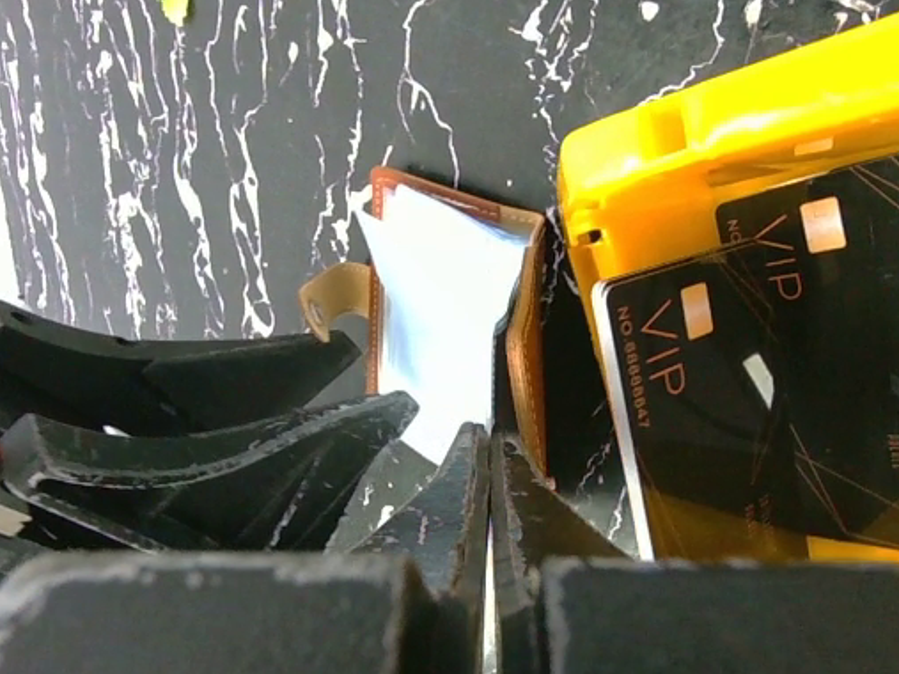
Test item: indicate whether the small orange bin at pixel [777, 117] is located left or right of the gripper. right
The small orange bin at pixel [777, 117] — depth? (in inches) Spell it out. three inches
